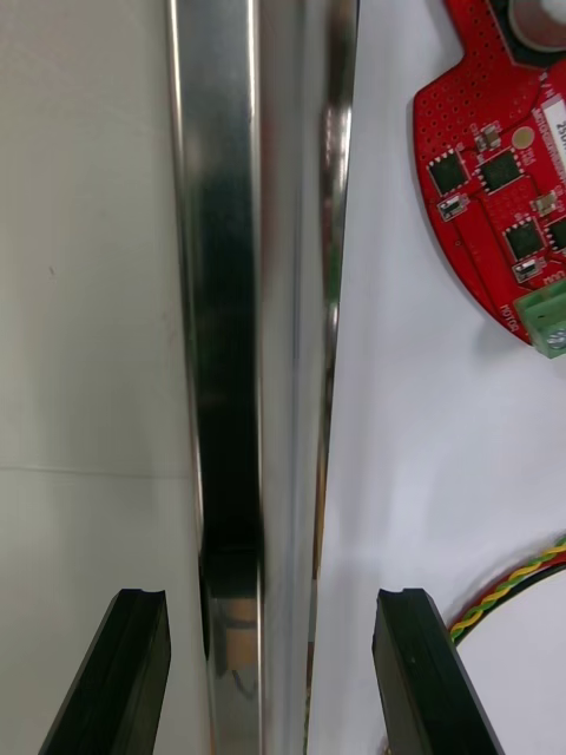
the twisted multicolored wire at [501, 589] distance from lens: 12 centimetres.
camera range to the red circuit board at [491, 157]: 8 centimetres.
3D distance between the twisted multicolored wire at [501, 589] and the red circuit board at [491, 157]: 10 centimetres.
